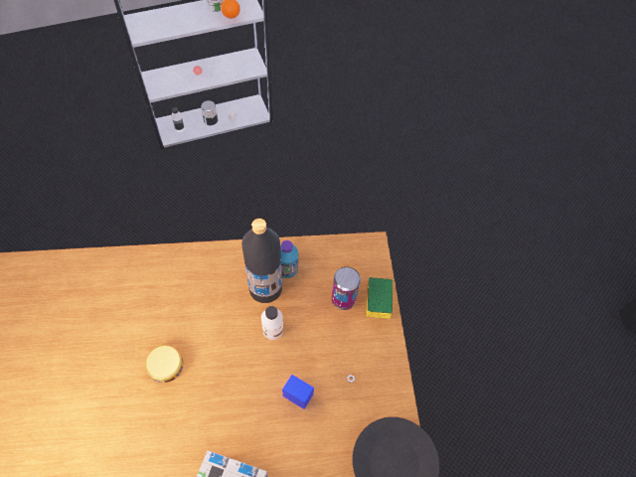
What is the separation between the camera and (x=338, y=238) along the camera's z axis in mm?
1551

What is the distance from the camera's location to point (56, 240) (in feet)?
8.150

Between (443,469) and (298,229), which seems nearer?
(443,469)

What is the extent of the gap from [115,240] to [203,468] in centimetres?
156.8

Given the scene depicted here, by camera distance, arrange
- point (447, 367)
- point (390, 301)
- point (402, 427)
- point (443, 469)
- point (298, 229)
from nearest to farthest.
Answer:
point (402, 427) < point (390, 301) < point (443, 469) < point (447, 367) < point (298, 229)

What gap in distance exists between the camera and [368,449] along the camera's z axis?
1.252 m

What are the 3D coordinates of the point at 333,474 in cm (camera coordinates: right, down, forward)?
(3.4, 52.5, 123.0)

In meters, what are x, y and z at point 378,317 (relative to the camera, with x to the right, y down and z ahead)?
(0.155, 0.204, 1.428)

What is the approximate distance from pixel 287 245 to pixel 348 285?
184 mm

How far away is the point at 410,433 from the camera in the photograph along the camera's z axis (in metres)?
1.269

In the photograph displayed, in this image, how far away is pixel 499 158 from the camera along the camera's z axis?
282.4cm

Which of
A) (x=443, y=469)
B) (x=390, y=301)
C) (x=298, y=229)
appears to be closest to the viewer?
(x=390, y=301)

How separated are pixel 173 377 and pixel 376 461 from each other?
509 millimetres

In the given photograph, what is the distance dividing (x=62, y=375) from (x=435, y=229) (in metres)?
1.756

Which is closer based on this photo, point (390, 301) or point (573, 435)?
point (390, 301)

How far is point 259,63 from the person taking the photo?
2662mm

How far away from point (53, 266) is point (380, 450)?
38.00 inches

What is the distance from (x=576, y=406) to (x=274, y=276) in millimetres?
1511

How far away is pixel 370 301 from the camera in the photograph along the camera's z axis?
55.57 inches

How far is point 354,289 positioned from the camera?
4.400ft

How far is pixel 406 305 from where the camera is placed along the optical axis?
2.377 metres

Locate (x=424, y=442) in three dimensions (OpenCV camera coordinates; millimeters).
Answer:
(243, 464, 1255)

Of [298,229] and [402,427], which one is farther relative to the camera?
[298,229]
